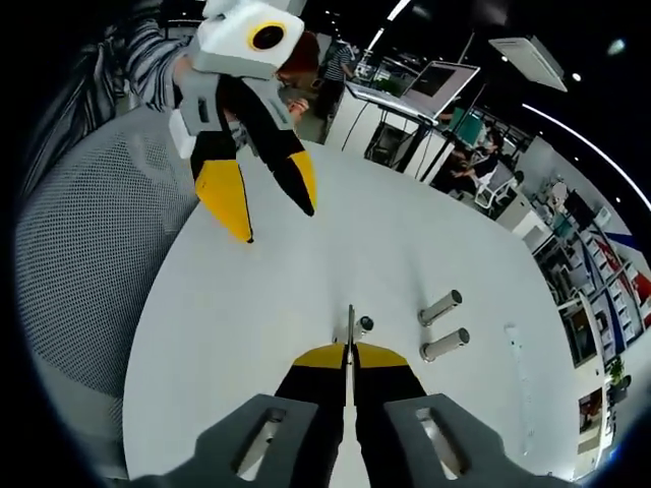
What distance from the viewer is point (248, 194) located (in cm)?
30.3

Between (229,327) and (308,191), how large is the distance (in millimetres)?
147

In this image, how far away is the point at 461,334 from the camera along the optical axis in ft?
0.62

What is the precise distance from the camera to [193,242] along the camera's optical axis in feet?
0.71

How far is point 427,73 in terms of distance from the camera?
1.830 ft

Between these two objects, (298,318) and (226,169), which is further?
(298,318)

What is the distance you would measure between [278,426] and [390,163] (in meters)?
2.60

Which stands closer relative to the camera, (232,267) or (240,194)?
(240,194)

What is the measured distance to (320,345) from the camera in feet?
0.66

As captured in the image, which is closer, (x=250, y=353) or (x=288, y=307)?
(x=250, y=353)

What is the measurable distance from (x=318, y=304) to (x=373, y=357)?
0.15 m

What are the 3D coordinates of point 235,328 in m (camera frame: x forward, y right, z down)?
(0.180, -0.099, 0.078)

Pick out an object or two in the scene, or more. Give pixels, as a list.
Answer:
- cotter pin [349,323]

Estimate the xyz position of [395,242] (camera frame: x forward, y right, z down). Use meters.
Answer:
(0.350, 0.094, -0.010)

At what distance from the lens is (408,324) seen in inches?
9.94

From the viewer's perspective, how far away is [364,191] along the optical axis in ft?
1.38

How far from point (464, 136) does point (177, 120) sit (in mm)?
1847

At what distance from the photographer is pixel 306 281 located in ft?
0.80
